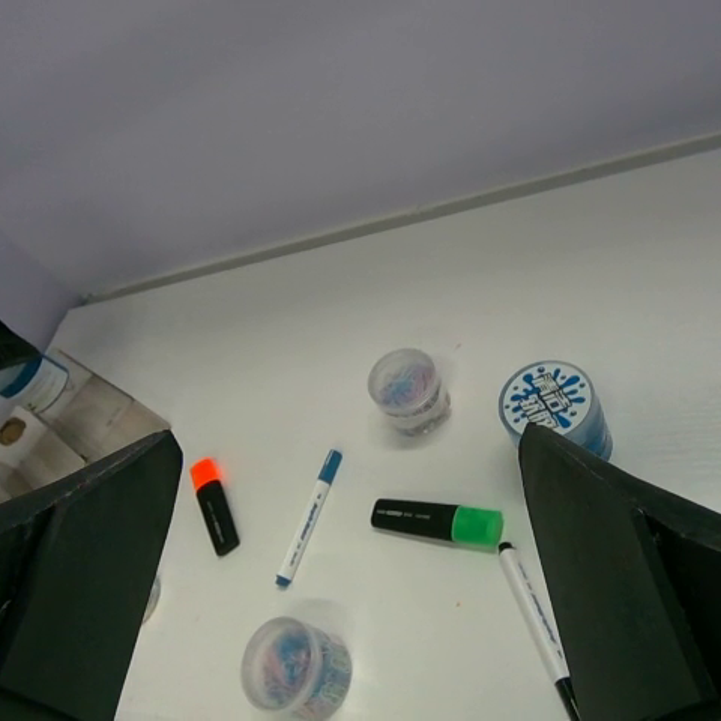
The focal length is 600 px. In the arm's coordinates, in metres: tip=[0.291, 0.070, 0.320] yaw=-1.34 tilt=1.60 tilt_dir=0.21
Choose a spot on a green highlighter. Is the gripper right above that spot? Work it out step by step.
Green highlighter: at (436, 523)
Where the gripper would land: (591, 697)
Error right in the image: about -0.079 m
Error up in the image: about 0.120 m
Image right, in the arm's axes = (cos(yaw), sin(yaw)) = (cos(-1.34), sin(-1.34)) = (0.229, -0.973)
Image up, in the arm's axes = (-sin(yaw), cos(yaw)) = (0.973, 0.229)
Move = error right * image right + error up * image up = -0.079 * (0.229, -0.973) + 0.120 * (0.973, 0.229) = (0.099, 0.104) m
Goal = tip + move = (0.291, 0.070) + (0.099, 0.104) = (0.390, 0.174) m
Length of the move = sqrt(0.099^2 + 0.104^2) = 0.144 m
Lined up (within 0.02 m)? 0.144 >= 0.02, so no
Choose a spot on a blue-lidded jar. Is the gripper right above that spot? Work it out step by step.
Blue-lidded jar: at (556, 406)
Where the gripper would land: (591, 697)
Error right in the image: about 0.030 m (as if seen from straight overhead; perspective puts the point's pixel left of the landing spot)
Error up in the image: about 0.151 m
Image right, in the arm's axes = (cos(yaw), sin(yaw)) = (cos(-1.34), sin(-1.34)) = (0.229, -0.973)
Image up, in the arm's axes = (-sin(yaw), cos(yaw)) = (0.973, 0.229)
Move = error right * image right + error up * image up = 0.030 * (0.229, -0.973) + 0.151 * (0.973, 0.229) = (0.154, 0.005) m
Goal = tip + move = (0.291, 0.070) + (0.154, 0.005) = (0.445, 0.075) m
Length of the move = sqrt(0.154^2 + 0.005^2) = 0.154 m
Lined up (within 0.02 m)? 0.154 >= 0.02, so no
